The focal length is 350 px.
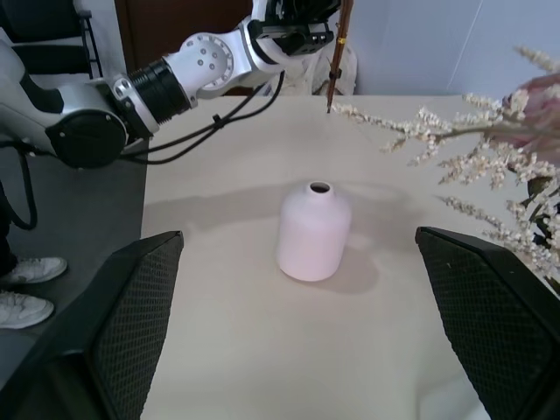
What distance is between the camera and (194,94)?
34.3 cm

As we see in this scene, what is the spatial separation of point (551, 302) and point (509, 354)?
0.49 inches

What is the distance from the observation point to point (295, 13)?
29.7 centimetres

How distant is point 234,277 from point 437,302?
0.271 metres

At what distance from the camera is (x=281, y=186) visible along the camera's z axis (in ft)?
1.565

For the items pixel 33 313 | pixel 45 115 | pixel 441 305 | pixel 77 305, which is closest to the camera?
pixel 77 305

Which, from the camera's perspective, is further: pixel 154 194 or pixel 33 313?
pixel 33 313

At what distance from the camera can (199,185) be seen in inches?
18.25

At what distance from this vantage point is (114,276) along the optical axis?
2.68 inches

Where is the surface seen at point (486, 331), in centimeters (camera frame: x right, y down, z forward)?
(4.4, 2.5, 7.0)

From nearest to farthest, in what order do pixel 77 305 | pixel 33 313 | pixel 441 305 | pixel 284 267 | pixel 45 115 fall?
pixel 77 305
pixel 441 305
pixel 45 115
pixel 284 267
pixel 33 313

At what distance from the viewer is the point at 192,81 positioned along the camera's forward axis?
0.334 meters

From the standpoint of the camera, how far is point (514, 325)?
0.063 m

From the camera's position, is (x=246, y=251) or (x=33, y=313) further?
(x=33, y=313)

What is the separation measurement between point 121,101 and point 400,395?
0.347 m

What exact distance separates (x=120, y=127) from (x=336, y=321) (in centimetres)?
26.4

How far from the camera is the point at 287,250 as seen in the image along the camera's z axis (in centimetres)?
34.3

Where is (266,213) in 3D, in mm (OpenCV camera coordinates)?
(-10, 6, 431)

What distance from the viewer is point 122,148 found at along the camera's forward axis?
32.2cm

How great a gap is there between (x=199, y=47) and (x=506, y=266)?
330mm

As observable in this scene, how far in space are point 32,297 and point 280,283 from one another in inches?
43.93

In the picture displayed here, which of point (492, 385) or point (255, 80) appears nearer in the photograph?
point (492, 385)

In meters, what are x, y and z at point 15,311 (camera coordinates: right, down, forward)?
(-0.793, 0.317, 1.048)
